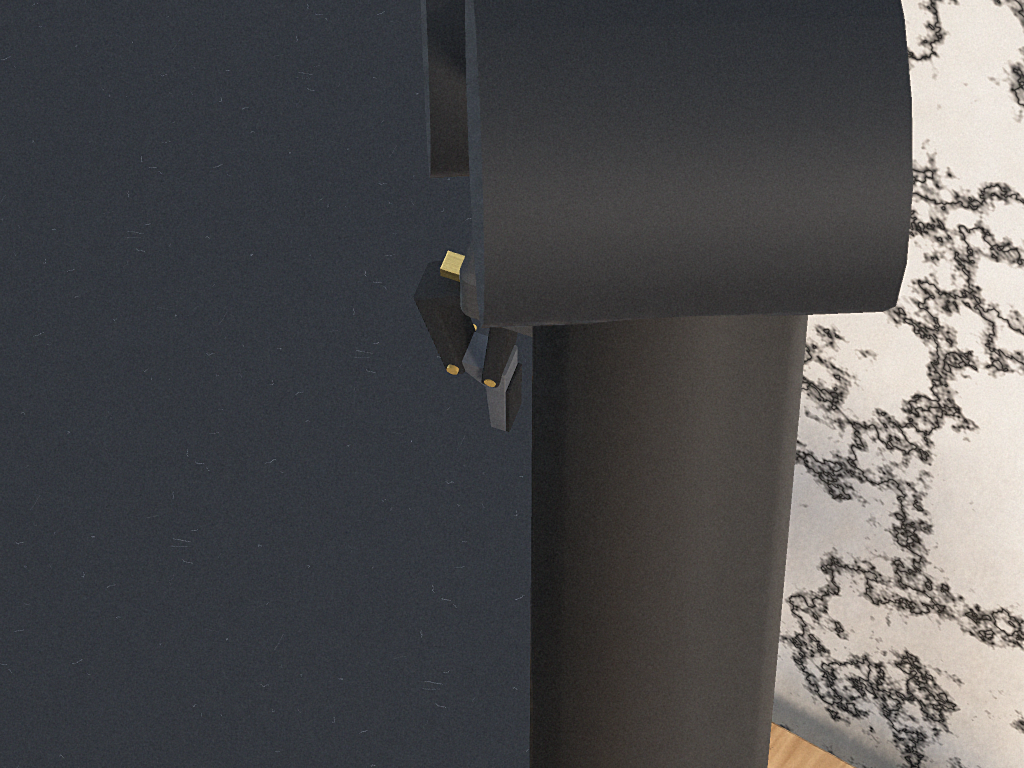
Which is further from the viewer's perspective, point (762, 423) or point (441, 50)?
point (441, 50)

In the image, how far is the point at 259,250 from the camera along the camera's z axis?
2.67m

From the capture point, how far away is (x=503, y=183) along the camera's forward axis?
66.4cm

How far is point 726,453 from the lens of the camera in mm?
735

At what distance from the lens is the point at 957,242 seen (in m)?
1.12

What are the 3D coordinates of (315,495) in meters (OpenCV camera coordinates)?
(-0.156, 0.088, 2.493)

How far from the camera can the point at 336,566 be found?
2446 millimetres

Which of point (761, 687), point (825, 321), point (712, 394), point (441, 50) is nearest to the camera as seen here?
point (712, 394)

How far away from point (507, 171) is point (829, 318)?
53.9cm

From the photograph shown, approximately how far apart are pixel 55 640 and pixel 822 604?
46.90 inches

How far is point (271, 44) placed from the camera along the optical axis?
9.324 ft

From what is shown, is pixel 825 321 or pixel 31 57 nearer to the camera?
pixel 825 321

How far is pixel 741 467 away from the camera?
74.0 cm

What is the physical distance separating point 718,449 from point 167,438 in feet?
6.00

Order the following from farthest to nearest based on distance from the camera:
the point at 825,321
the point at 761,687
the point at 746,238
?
the point at 825,321 > the point at 761,687 > the point at 746,238

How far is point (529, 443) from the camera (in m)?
2.53

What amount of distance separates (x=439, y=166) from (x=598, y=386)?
246 mm

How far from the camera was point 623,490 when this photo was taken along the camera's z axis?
2.433 feet

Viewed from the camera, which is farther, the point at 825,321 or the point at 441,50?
the point at 825,321

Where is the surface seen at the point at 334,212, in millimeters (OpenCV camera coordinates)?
(-152, -147, 2701)

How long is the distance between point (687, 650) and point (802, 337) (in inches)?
3.59

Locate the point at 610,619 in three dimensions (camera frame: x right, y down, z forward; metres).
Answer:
(0.024, 0.058, 0.774)

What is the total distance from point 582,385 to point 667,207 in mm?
72
